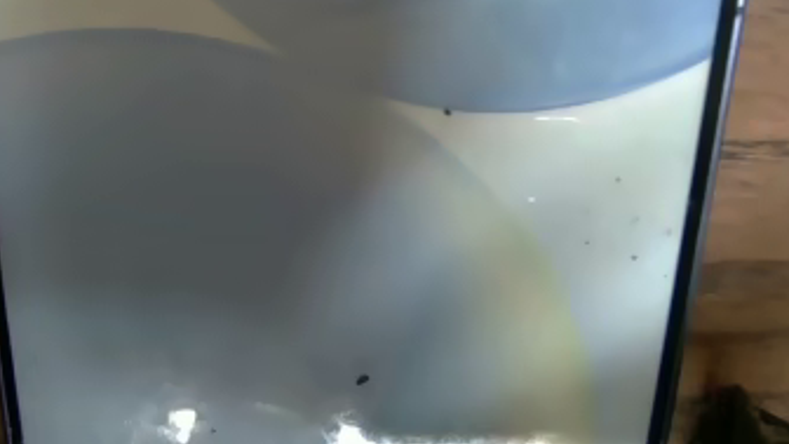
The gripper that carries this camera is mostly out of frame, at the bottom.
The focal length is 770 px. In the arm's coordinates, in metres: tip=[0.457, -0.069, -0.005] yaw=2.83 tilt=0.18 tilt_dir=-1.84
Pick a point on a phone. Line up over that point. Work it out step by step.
Phone: at (348, 74)
Where the gripper would land: (339, 437)
Error right in the image ~ 0.000 m
Error up in the image ~ 0.047 m
Image right, in the arm's axes = (cos(yaw), sin(yaw)) = (cos(2.83), sin(2.83)) = (-0.952, 0.307)
Image up, in the arm's axes = (-sin(yaw), cos(yaw)) = (-0.307, -0.952)
Move = error right * image right + error up * image up = 0.000 * (-0.952, 0.307) + 0.047 * (-0.307, -0.952) = (-0.014, -0.045) m
New position = tip + move = (0.457, -0.069) + (-0.014, -0.045) = (0.443, -0.114) m
Distance to move = sqrt((-0.014)**2 + (-0.045)**2) = 0.047 m
Already lined up (within 0.02 m)? 0.047 >= 0.02, so no
